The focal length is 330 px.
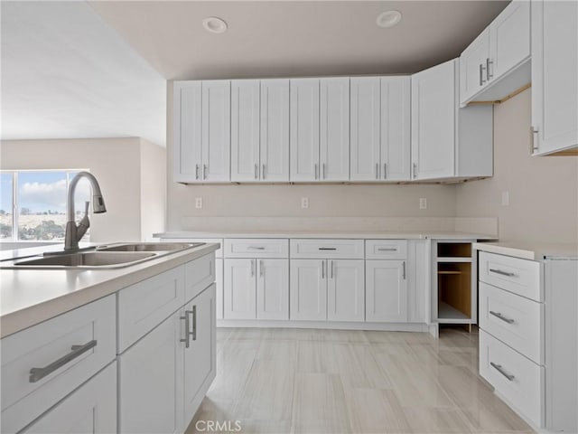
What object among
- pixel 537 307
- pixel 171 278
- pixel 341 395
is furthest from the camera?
pixel 341 395

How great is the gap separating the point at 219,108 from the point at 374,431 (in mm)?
2933

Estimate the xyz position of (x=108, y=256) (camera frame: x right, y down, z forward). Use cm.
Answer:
(-78, 17, 142)

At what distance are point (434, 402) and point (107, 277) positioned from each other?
6.01ft

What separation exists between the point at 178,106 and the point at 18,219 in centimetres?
561

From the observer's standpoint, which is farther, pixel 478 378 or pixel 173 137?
pixel 173 137

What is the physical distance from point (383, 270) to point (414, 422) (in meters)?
1.41

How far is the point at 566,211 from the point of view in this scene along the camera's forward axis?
201 centimetres

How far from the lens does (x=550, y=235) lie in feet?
7.01

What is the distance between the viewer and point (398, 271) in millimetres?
2918

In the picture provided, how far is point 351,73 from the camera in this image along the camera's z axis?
3.44 metres

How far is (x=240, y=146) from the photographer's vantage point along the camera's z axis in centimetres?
326

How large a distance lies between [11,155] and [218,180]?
19.4 feet

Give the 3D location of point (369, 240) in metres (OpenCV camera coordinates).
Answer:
(0.73, 0.21, 2.94)

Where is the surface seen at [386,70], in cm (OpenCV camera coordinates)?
(100, -152, 338)

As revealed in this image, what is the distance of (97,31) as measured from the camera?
269 cm

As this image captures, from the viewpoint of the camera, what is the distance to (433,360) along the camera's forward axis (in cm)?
238

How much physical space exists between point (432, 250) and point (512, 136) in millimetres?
1095

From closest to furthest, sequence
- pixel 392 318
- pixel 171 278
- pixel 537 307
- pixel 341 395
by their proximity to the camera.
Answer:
pixel 171 278 → pixel 537 307 → pixel 341 395 → pixel 392 318

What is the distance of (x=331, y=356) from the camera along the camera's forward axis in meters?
2.44

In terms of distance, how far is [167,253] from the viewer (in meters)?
1.35

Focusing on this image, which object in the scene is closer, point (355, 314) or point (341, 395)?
point (341, 395)

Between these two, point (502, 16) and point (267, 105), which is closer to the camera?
point (502, 16)
